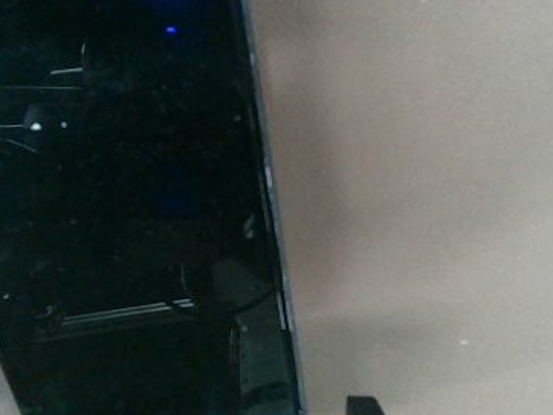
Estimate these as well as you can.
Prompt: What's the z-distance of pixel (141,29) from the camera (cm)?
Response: 10.5 cm

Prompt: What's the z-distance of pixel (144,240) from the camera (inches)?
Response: 4.9 in

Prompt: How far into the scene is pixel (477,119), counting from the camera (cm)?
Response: 13.7 cm

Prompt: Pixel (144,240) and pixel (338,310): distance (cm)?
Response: 5.8 cm

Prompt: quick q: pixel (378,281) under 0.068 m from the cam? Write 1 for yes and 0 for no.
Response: 0

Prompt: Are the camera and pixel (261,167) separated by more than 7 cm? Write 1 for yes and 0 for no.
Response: 1

